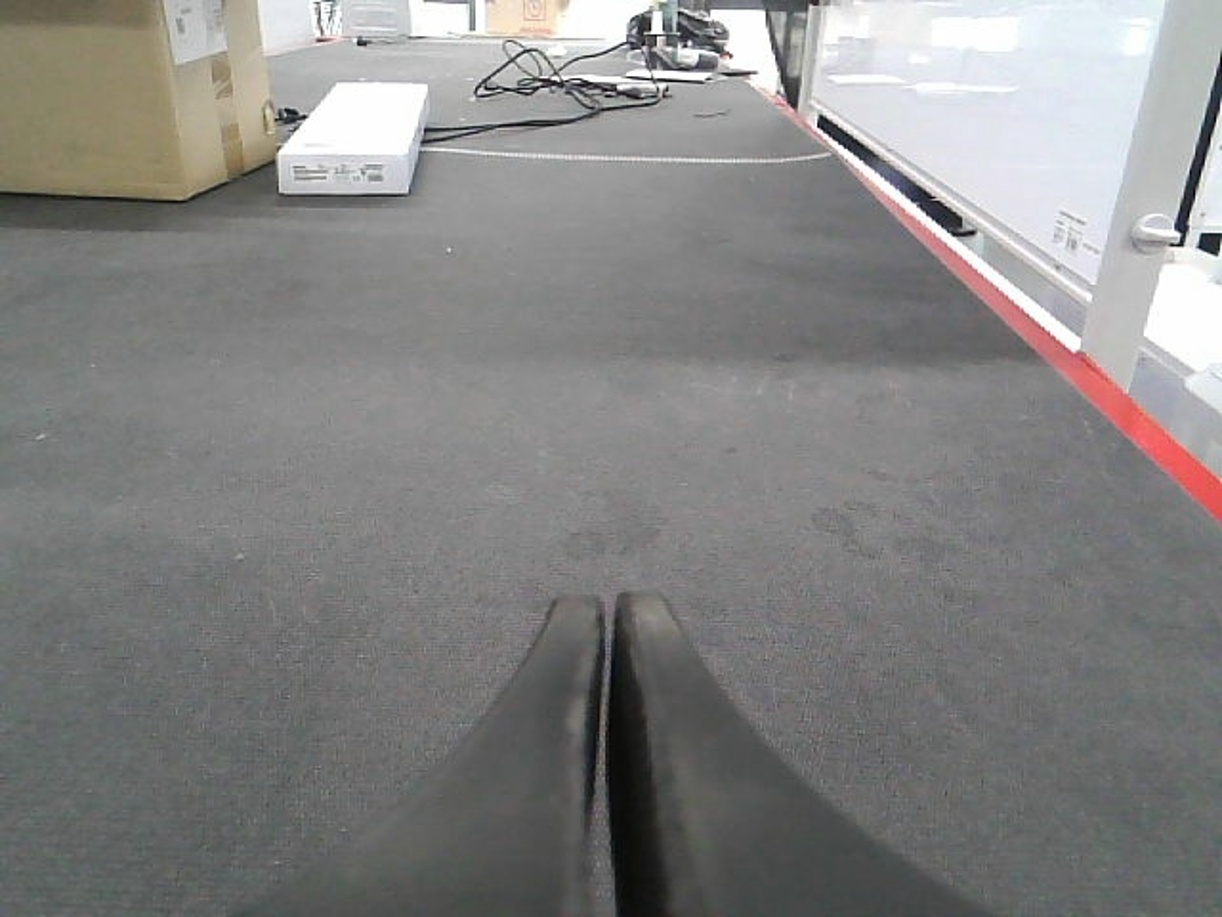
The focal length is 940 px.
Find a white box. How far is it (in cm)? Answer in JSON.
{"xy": [358, 144], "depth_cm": 107.2}
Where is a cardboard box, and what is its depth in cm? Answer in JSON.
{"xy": [138, 96], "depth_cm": 94.2}
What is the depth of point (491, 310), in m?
0.725
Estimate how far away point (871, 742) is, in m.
0.332
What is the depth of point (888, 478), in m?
0.502
